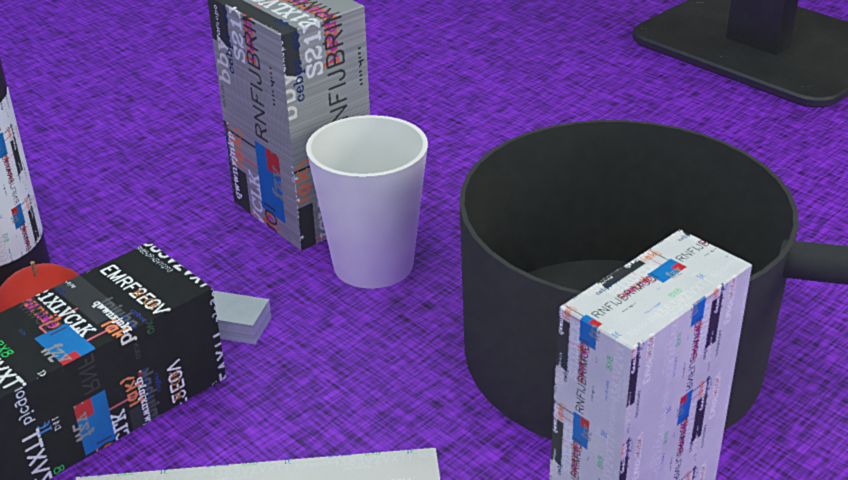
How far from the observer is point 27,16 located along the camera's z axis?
4.043ft

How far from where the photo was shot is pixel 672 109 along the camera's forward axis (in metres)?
1.04

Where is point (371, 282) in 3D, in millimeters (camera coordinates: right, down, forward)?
(-37, 30, 826)

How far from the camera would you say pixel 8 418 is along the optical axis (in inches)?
25.36

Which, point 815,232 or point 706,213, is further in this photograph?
point 815,232

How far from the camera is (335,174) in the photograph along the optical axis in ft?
2.52

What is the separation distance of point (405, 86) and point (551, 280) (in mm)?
326

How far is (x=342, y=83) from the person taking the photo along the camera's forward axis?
82.4 cm

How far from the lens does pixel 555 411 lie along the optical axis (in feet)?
1.76

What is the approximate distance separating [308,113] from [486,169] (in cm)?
14.1

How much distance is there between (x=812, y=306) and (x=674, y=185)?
0.414 feet

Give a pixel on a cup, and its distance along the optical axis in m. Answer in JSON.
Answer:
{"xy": [369, 203], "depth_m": 0.778}

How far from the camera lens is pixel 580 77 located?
1092mm

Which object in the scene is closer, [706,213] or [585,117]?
[706,213]

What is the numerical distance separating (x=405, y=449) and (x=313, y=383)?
8.4 centimetres

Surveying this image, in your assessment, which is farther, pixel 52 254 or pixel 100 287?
pixel 52 254

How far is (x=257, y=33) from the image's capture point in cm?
79.3

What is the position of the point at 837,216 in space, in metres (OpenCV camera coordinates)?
(0.314, -0.018, 0.893)
